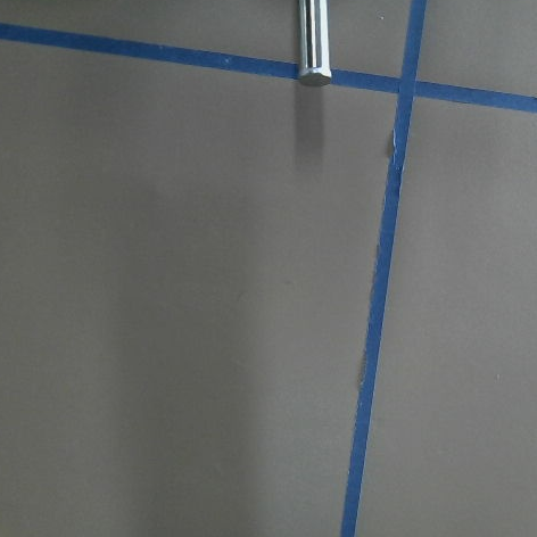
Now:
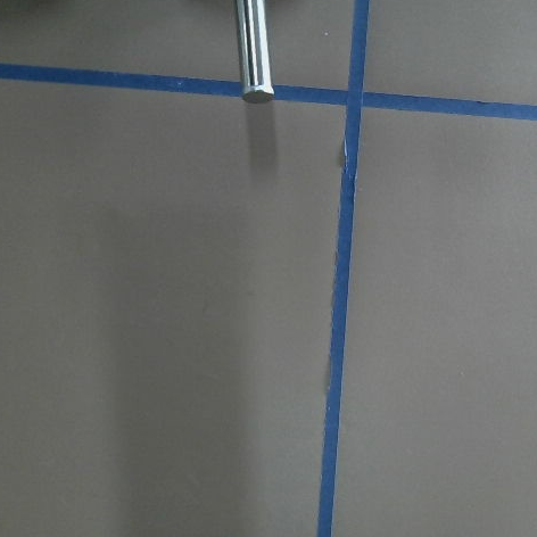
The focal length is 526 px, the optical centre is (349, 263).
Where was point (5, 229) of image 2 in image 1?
[39, 202]
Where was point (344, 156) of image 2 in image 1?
[392, 146]
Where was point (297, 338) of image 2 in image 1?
[333, 331]
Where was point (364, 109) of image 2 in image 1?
[416, 99]
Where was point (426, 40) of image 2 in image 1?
[484, 30]
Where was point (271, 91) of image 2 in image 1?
[329, 75]
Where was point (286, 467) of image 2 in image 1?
[314, 460]
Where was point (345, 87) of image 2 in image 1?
[398, 74]
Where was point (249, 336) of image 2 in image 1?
[284, 326]
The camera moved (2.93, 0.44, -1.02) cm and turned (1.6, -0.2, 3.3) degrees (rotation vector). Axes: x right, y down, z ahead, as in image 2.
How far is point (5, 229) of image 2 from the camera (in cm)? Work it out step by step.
Same point in image 1: (39, 202)
Lens distortion: small
With the camera's turn undone = (39, 202) rotated by (-1.6, 0.2, -3.3) degrees = (40, 235)
Shift in x = 40 - 5 = 35 px
Pixels from centre = 40 - 349 = -309 px
Depth = (focal length · move right - pixels from centre · move ahead) / shift = (526 · 2.93 - (-309) · (-1.02)) / 35 = (1541.18 - 315.18) / 35 = 1226 / 35 = 35.0 cm
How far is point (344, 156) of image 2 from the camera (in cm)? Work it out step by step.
Same point in image 1: (392, 146)
Lens distortion: small
With the camera's turn undone = (392, 146) rotated by (-1.6, 0.2, -3.3) degrees = (387, 159)
Shift in x = 387 - 344 = 43 px
Pixels from centre = 387 - 349 = 38 px
Depth = (focal length · move right - pixels from centre · move ahead) / shift = (526 · 2.93 - 38 · (-1.02)) / 43 = (1541.18 - (-38.76)) / 43 = 1579.94 / 43 = 36.7 cm
